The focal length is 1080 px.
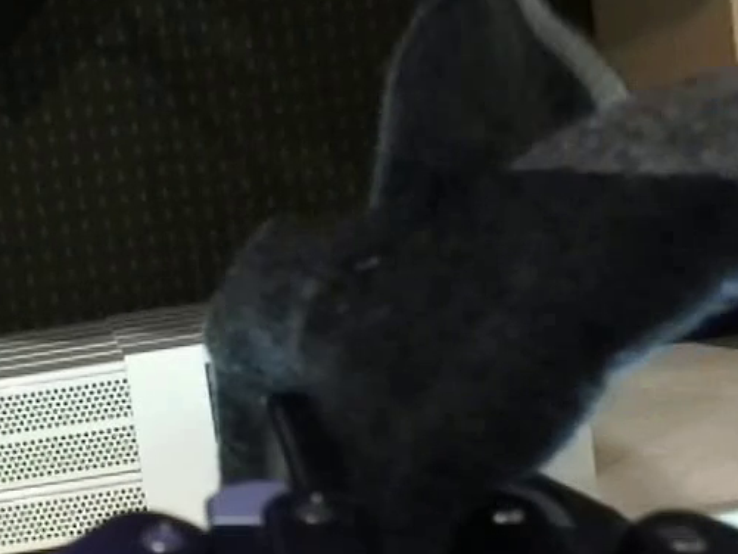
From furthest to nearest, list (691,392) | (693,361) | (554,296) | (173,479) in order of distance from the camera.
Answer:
(693,361) → (691,392) → (173,479) → (554,296)

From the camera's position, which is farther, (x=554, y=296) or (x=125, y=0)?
(x=125, y=0)

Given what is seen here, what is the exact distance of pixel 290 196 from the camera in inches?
53.79

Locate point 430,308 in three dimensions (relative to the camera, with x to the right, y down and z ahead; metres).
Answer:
(0.008, 0.004, 0.147)

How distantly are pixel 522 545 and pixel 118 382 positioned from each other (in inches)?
23.38

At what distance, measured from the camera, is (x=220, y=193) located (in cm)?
134.6

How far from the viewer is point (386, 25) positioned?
4.563 ft

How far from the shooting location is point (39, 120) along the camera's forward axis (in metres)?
1.289

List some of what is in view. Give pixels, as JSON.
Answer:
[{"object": "sock", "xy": [464, 233]}]

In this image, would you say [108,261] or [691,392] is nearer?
[691,392]

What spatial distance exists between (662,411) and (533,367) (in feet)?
3.023

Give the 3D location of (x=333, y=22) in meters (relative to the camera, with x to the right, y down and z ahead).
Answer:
(-0.048, -0.314, 1.375)

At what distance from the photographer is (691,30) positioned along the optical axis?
47.98 inches

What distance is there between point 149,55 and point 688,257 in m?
1.255

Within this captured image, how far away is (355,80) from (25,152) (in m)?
0.419

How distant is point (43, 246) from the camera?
4.244ft

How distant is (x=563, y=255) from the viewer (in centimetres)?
13.8

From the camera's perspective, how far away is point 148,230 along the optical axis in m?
1.325
